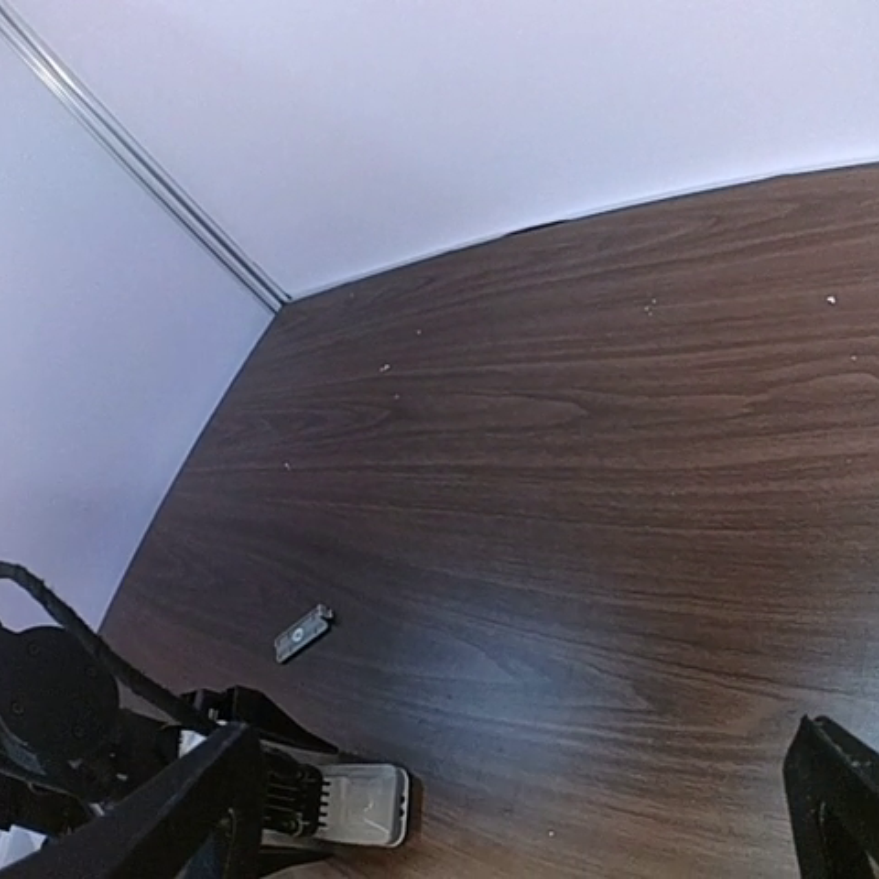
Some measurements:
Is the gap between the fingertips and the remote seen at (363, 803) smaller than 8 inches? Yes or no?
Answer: no
